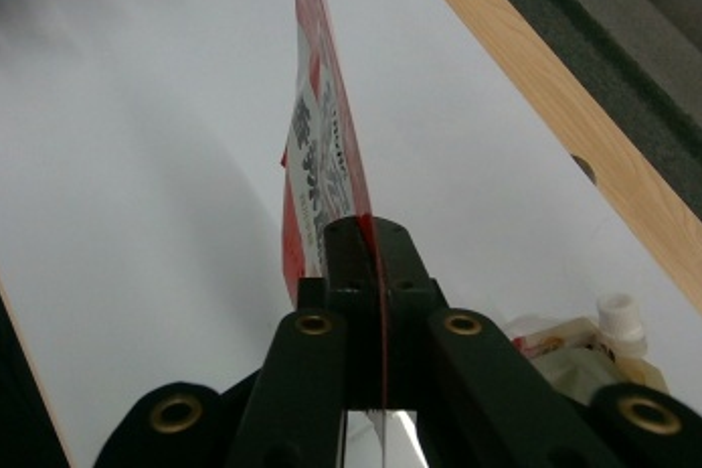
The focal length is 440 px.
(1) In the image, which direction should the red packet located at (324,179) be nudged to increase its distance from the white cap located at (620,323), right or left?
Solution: Left
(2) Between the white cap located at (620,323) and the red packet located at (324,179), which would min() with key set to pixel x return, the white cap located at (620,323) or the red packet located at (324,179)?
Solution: The red packet
